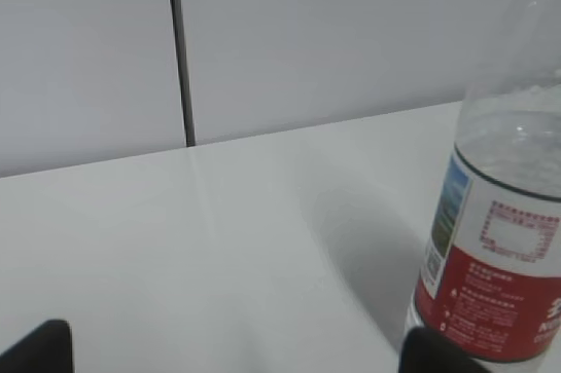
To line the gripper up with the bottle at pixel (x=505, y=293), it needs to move 10 centimeters right.
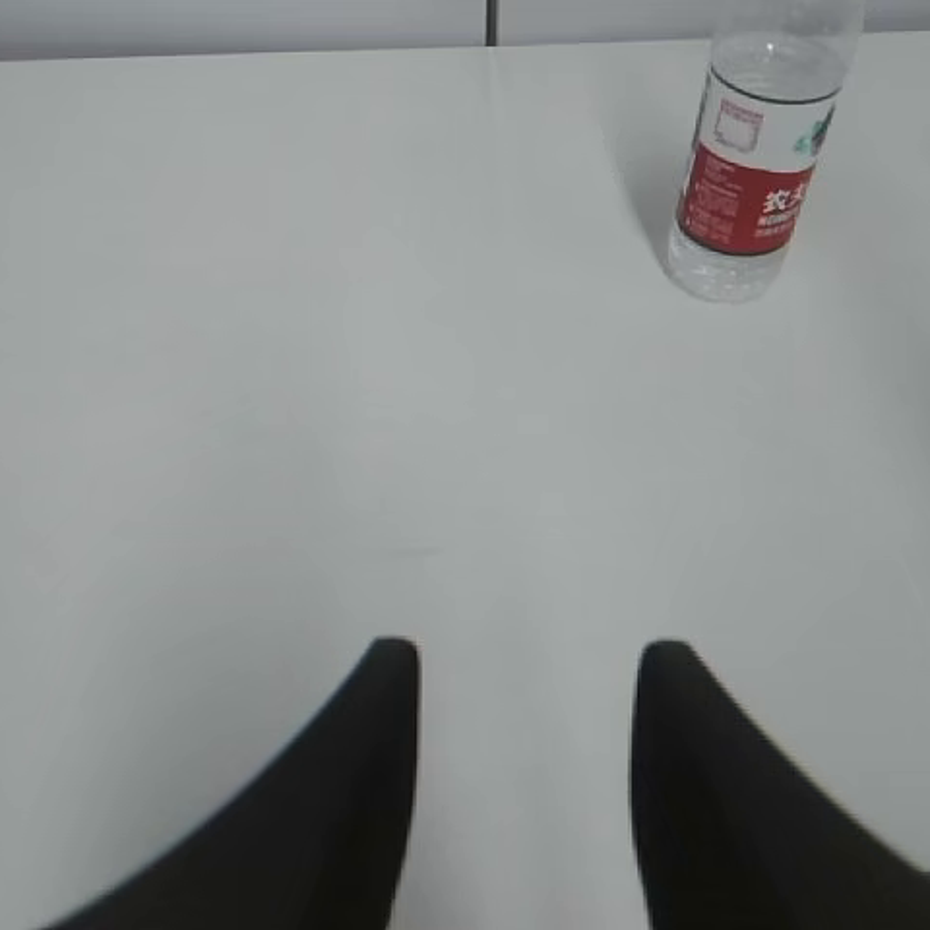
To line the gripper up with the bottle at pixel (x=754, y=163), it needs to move 11 centimeters right.
